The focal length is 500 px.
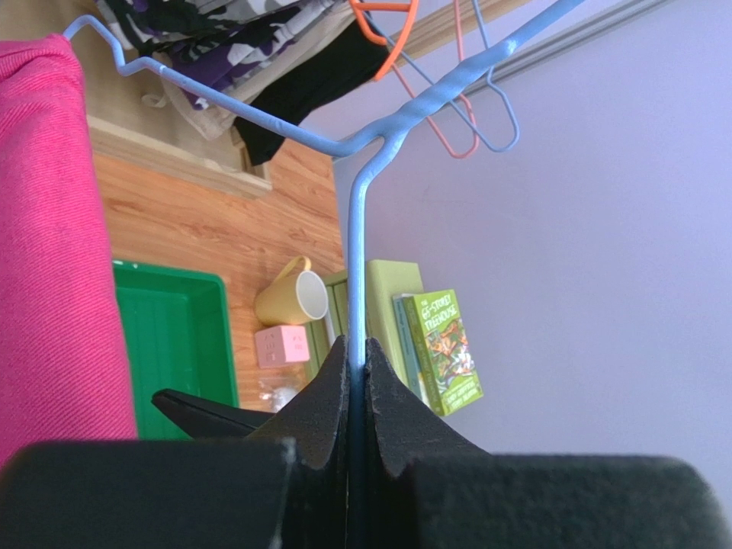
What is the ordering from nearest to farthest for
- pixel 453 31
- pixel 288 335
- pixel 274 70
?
pixel 274 70
pixel 453 31
pixel 288 335

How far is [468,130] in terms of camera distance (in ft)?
3.45

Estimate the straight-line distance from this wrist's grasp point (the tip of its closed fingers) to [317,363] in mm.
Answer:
740

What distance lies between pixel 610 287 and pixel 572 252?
0.09 m

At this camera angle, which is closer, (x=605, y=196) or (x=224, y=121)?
(x=224, y=121)

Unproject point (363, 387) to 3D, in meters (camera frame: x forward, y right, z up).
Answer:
(0.102, -0.001, -0.023)

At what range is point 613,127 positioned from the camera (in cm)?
89.2

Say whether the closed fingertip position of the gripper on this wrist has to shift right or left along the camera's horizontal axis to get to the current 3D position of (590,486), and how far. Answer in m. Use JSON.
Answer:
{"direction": "right", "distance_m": 0.016}

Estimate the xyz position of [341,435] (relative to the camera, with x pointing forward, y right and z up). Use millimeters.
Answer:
(76, -4, -25)

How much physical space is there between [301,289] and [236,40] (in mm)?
383

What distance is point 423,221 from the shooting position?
3.521ft

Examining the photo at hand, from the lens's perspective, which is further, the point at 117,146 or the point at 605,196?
the point at 605,196

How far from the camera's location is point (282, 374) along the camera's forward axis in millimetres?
831

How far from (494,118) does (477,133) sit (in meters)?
0.05

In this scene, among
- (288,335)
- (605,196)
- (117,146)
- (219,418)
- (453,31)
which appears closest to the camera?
(219,418)

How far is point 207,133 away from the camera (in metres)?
0.69

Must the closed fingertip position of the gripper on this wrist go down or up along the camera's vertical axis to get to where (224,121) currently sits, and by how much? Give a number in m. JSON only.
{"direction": "up", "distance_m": 0.231}

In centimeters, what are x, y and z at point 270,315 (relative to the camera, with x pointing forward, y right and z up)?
(80.2, -15.5, -6.6)

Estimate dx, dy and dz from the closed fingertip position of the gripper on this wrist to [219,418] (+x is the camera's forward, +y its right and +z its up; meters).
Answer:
(0.081, -0.067, -0.047)

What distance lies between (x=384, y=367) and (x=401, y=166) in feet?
3.46

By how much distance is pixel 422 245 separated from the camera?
106.5cm

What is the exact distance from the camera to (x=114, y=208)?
25.38 inches

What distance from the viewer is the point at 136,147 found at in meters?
0.65

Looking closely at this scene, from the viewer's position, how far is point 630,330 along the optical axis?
0.82 m

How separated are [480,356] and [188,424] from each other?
0.78 metres

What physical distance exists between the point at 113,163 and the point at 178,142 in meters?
0.12

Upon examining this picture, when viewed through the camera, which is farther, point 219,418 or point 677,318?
point 677,318
